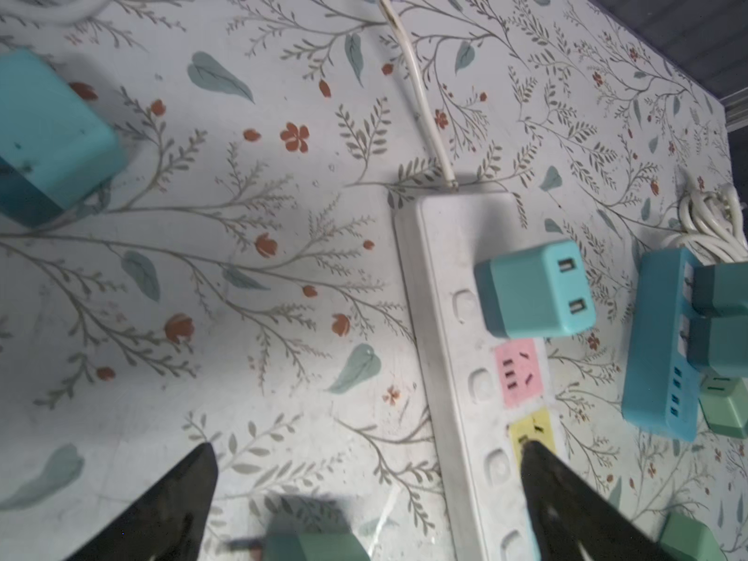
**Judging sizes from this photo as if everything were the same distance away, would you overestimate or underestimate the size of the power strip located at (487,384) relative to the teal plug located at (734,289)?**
overestimate

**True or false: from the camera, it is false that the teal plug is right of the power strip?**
false

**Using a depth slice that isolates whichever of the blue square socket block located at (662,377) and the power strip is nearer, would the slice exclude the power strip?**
no

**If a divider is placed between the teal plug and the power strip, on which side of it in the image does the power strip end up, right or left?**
left

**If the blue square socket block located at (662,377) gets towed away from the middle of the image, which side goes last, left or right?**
left

